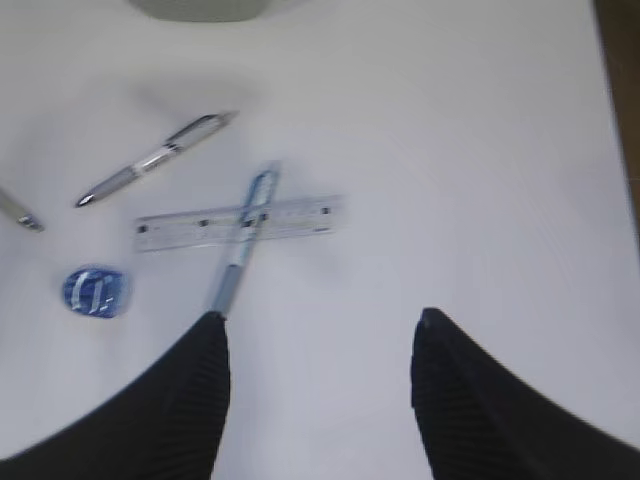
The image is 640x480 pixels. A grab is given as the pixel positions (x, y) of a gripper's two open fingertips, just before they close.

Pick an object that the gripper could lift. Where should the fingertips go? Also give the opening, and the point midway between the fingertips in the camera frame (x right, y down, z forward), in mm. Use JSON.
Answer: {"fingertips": [[90, 331], [101, 257]], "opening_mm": 57, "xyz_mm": [-176, 56, 384]}

